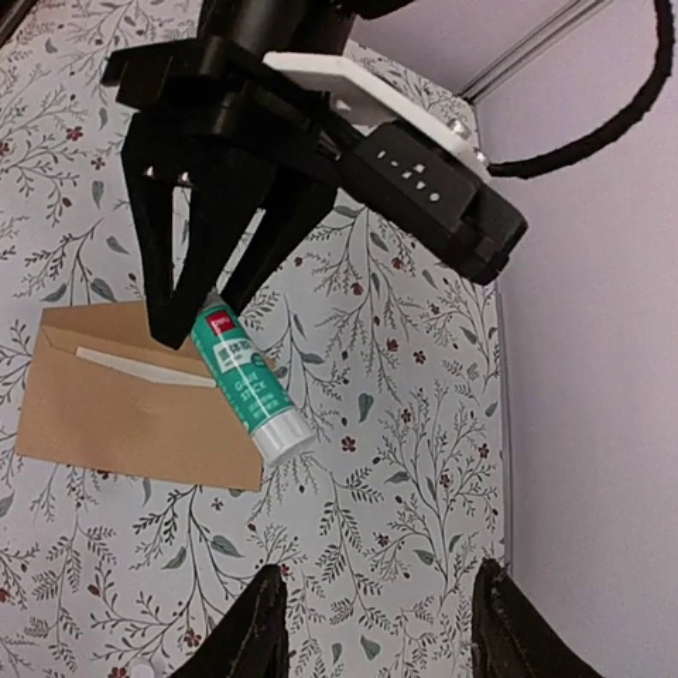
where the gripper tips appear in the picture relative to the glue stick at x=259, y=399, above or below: Below
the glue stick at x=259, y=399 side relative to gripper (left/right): Left
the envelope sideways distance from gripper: Left 21.1 centimetres
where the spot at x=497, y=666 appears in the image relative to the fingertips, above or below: Below
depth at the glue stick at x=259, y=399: 15.5 centimetres
